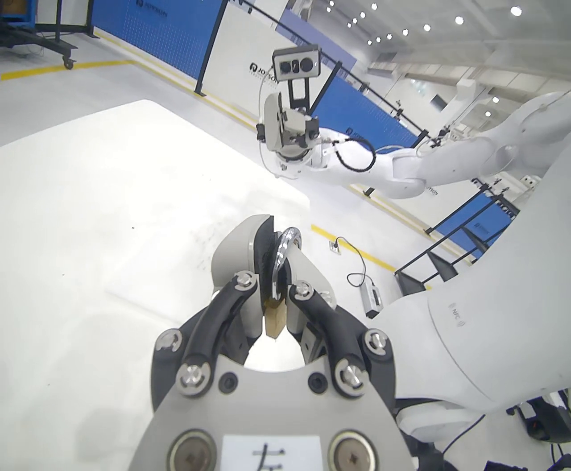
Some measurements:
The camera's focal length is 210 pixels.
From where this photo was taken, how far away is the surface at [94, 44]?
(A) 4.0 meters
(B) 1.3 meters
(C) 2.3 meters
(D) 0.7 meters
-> (C)
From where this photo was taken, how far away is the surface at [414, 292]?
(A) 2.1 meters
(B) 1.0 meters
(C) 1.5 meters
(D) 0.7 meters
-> (A)
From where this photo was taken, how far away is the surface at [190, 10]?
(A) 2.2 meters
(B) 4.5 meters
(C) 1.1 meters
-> (A)
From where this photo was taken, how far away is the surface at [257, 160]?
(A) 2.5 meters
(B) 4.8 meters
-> (A)
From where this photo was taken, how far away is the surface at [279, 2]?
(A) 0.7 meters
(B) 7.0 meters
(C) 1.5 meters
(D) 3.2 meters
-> (D)
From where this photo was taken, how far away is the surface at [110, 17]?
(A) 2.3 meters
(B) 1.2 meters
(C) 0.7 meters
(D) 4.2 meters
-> (A)
